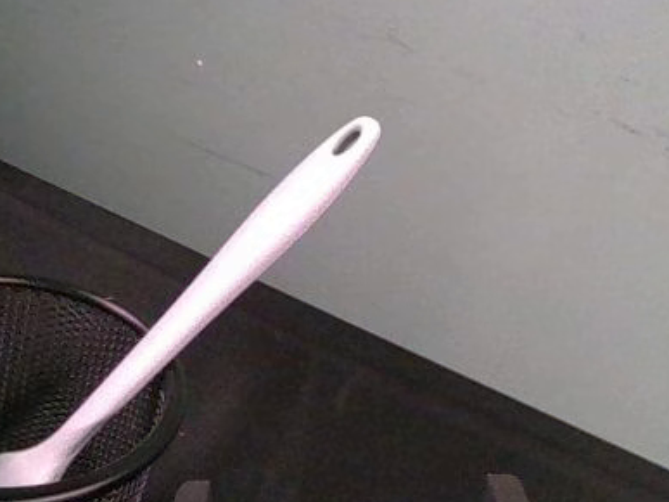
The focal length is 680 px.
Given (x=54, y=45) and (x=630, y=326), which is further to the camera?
(x=54, y=45)

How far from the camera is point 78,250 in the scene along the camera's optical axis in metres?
0.408

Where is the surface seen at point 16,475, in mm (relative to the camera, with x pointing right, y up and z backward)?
(-97, -69, -203)

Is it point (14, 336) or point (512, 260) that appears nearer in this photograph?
point (14, 336)

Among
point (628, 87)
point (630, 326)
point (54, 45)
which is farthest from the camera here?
point (54, 45)

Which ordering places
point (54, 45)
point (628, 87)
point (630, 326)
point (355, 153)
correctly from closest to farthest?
1. point (355, 153)
2. point (628, 87)
3. point (630, 326)
4. point (54, 45)

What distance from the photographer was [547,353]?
745 mm

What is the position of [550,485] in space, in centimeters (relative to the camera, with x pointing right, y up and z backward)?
(11.6, -12.6, -37.2)

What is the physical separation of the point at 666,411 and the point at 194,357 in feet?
1.885

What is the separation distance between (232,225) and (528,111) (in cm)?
34.4

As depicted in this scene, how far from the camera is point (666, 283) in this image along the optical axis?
2.243ft

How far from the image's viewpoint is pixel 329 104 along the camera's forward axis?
2.312 ft

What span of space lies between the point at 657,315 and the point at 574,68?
0.863 ft

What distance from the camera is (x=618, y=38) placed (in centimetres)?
61.5

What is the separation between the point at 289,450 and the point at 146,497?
7.4 cm

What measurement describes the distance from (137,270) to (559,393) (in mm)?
526

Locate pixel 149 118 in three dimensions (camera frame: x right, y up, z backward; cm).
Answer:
(-21.0, 15.0, -76.2)

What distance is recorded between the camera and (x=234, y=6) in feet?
2.268

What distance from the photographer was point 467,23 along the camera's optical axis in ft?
2.106

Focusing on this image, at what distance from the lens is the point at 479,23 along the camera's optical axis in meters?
0.639

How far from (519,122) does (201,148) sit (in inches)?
13.42

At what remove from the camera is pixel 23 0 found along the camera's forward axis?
0.750 metres
